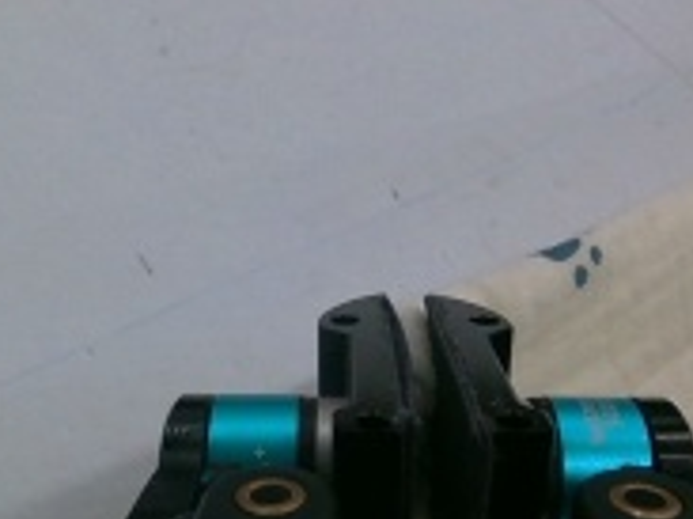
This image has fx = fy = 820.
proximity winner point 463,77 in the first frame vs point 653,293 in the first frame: Point 653,293 in the first frame.
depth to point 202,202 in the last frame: 18.8 cm.
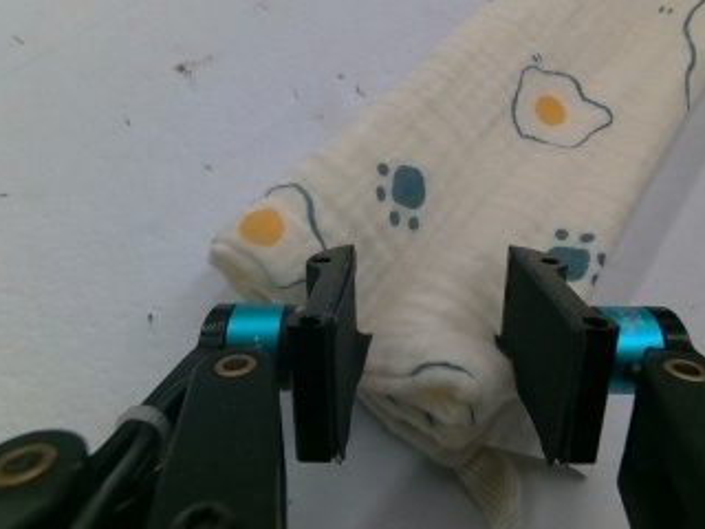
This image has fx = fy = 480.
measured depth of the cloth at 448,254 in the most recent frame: 11.1 cm.
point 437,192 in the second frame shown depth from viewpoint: 12.2 cm.
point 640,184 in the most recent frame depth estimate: 13.8 cm.
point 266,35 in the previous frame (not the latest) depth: 23.5 cm.
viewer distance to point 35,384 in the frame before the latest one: 14.9 cm.
